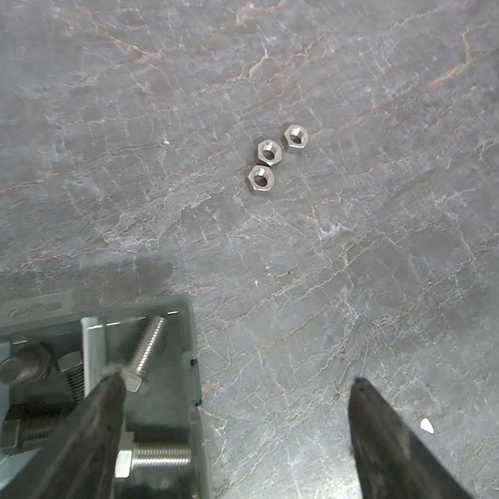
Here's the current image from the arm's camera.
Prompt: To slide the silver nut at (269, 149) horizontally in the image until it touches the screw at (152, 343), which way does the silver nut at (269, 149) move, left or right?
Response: left

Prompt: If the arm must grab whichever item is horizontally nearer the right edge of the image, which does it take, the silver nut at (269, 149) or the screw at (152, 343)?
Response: the silver nut

